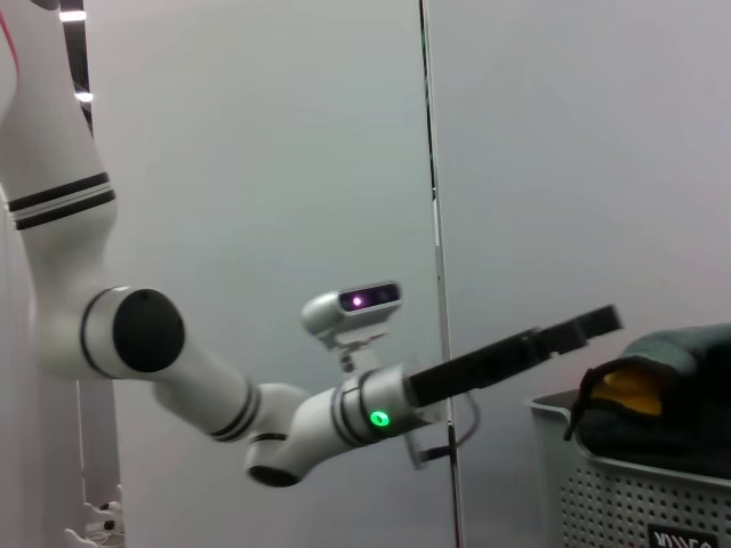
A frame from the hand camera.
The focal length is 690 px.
How far is it from the towel at pixel <621, 391> over to the box at pixel <617, 491>? A rough figure will do.
8 cm.
How far is it from pixel <707, 499> over to pixel <442, 461>? A rough figure will do.
31 cm.
How far is it from pixel <442, 339> over to pixel <493, 153>? A rough figure will do.
21 cm.
How far is it from pixel <439, 202> over to pixel <705, 291>? A rough figure will do.
28 cm.
Which one's nearer, the towel at pixel <621, 391> or pixel <707, 499>?
Pixel <707, 499>.
